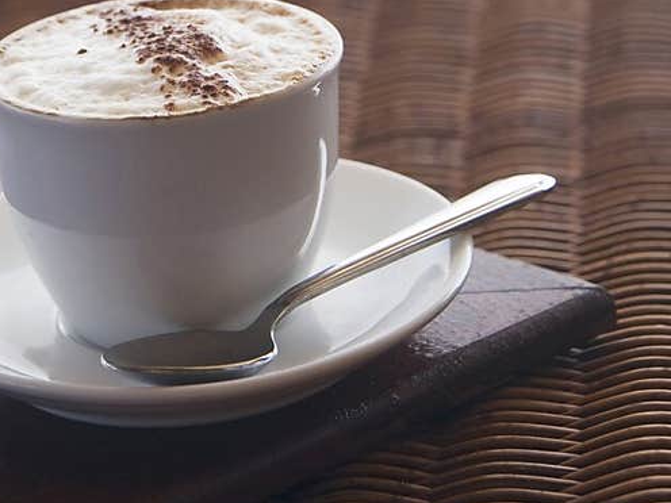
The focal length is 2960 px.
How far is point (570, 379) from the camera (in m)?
0.79
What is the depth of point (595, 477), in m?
0.74
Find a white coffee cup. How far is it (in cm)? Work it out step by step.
Location: (163, 202)
Edge pixels: (10, 208), (322, 194)
Apparent span = sqrt((322 - 10)**2 + (208 - 194)**2) = 312 px
True span ~ 7.9 cm
Distance from the camera = focal length * true span / apparent span = 2960 * 7.9 / 312 = 74.9 cm
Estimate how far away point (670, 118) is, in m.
0.96
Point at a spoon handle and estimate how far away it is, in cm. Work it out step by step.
Location: (413, 238)
Edge pixels: (264, 314), (548, 176)
Apparent span = sqrt((548 - 264)**2 + (314 - 176)**2) = 316 px
True span ~ 8.2 cm
Distance from the camera = focal length * true span / apparent span = 2960 * 8.2 / 316 = 76.8 cm
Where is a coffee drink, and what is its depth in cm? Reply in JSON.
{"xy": [158, 56], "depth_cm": 76.2}
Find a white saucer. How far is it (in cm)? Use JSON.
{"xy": [66, 377], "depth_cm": 75.1}
